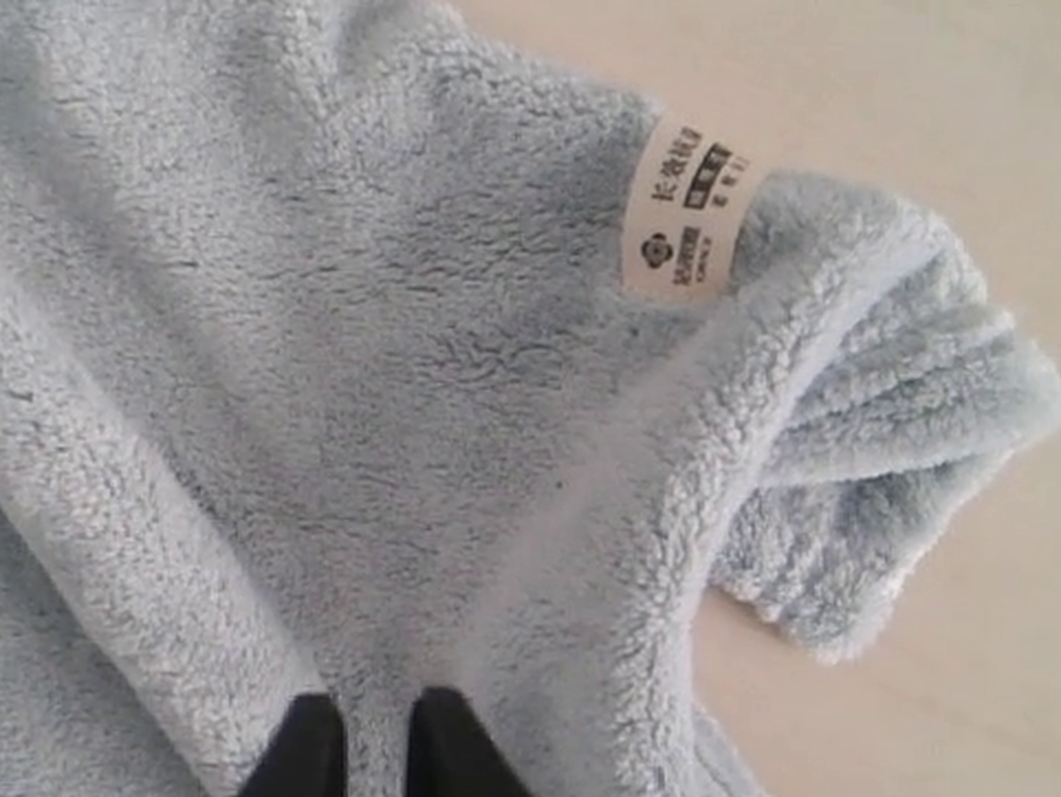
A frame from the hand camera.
Question: How wide is the small white tag, for grasping purposes?
Answer: 2.1 cm

Question: Sanity check: how long is the small white tag really?
Answer: 3.0 cm

